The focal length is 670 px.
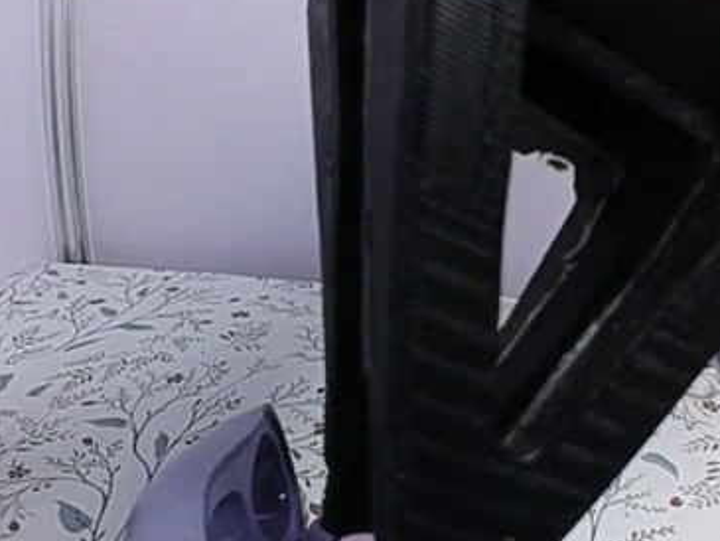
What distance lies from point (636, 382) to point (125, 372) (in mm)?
447

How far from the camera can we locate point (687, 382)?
5.9cm

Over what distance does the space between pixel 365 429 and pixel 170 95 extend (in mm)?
690

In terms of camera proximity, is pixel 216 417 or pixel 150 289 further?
pixel 150 289

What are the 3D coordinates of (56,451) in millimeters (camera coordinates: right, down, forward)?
(-176, 101, 352)

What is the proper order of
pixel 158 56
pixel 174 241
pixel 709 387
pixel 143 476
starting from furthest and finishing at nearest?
pixel 174 241, pixel 158 56, pixel 709 387, pixel 143 476

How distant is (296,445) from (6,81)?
54.9 centimetres

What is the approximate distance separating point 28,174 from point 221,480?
0.747 m

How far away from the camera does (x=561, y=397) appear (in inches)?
2.33

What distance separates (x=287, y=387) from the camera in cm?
43.5

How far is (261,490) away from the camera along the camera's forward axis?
8.3 centimetres

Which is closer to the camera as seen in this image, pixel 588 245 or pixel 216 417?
pixel 588 245

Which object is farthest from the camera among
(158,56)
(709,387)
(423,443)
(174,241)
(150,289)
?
(174,241)

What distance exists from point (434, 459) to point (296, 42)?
640 millimetres

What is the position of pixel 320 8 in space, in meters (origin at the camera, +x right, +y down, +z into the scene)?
(-0.006, -0.037, 0.090)

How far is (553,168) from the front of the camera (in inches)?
23.99

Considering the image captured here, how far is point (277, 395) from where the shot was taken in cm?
42.3

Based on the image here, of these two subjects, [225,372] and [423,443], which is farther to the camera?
[225,372]

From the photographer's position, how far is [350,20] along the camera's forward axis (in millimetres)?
81

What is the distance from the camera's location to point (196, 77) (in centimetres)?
68.5

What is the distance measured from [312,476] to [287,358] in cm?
15.2

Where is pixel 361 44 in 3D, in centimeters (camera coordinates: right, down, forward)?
(0.0, -2.8, 8.0)

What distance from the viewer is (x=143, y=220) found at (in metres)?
0.750
